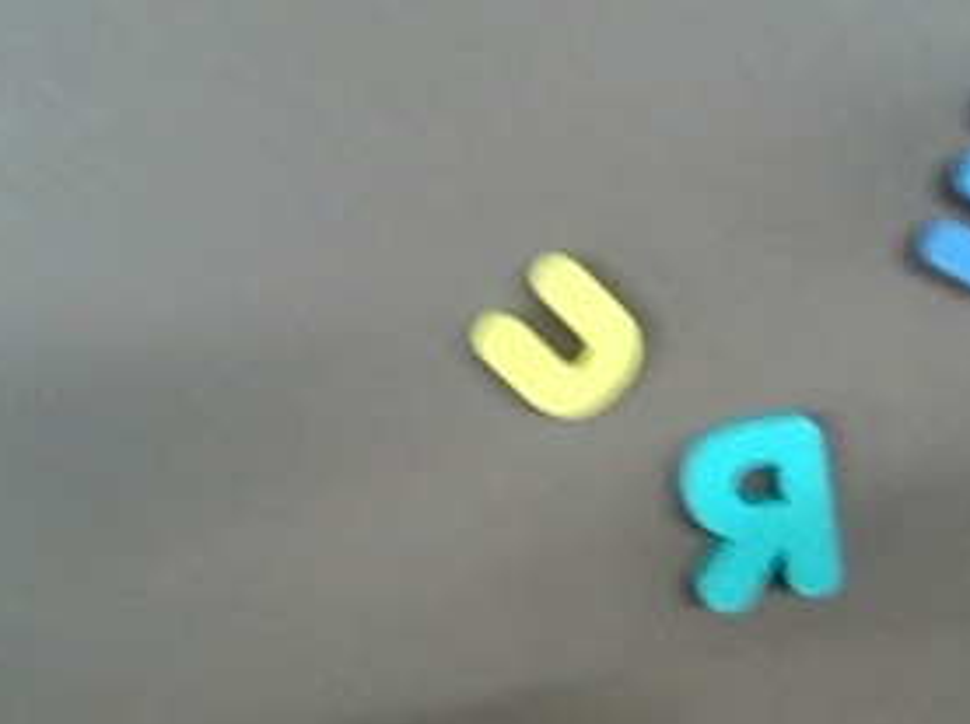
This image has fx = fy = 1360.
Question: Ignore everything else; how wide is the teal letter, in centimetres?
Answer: About 2.4 centimetres

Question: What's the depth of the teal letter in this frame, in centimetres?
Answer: About 24.8 centimetres

